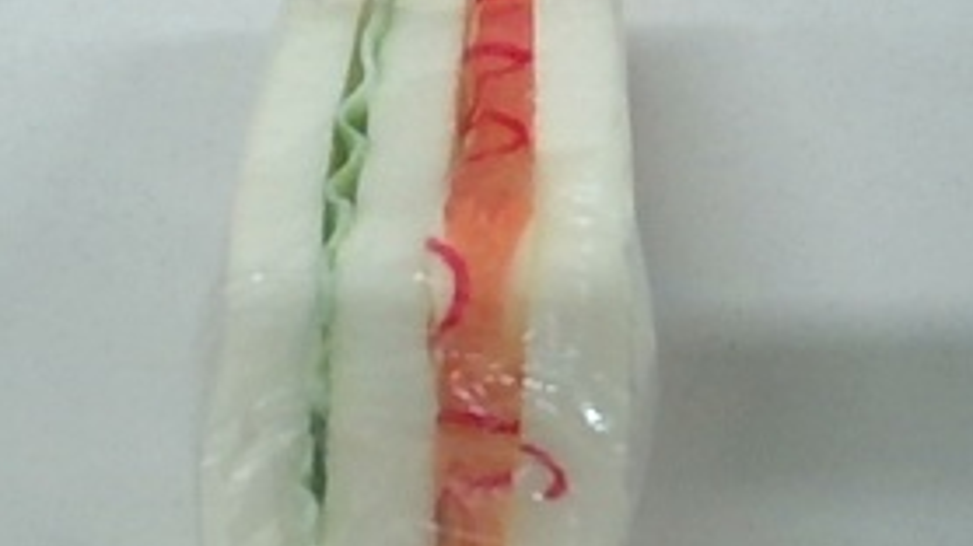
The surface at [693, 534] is 0 inches above the table.
